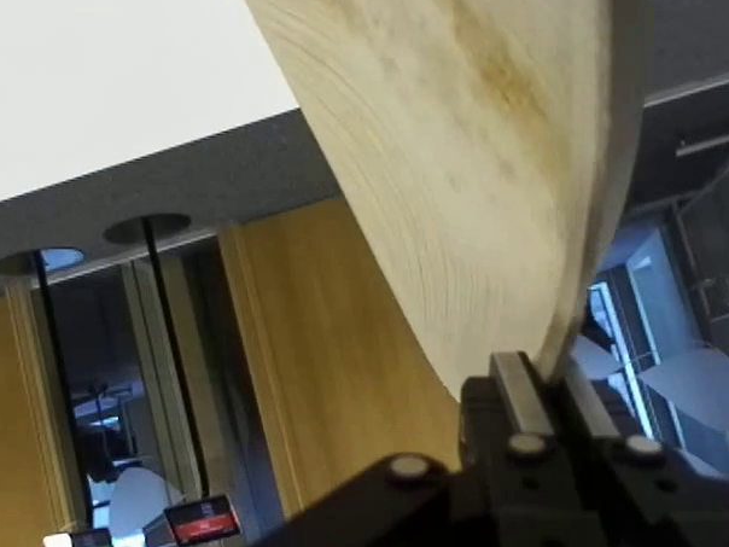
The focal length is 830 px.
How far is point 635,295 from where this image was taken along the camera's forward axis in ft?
12.260

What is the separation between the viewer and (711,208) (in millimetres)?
3578

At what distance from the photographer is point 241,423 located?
9.795ft

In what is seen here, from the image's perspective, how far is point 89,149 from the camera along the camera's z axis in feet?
1.928

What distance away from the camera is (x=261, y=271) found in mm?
2831

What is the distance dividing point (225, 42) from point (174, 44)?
1.20 inches

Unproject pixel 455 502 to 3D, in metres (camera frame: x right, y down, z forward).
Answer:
(0.013, 0.033, 0.119)

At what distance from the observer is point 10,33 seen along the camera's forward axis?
42.2 cm

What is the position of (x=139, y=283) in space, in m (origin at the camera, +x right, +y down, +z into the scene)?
(-0.843, 0.038, 3.104)

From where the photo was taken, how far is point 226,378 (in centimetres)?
299.4

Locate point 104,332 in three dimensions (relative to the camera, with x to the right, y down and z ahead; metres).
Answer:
(-0.977, 0.224, 3.108)

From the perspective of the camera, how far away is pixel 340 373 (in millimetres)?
2732

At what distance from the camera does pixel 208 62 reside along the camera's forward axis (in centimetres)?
50.4

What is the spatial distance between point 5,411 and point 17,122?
271.4 centimetres
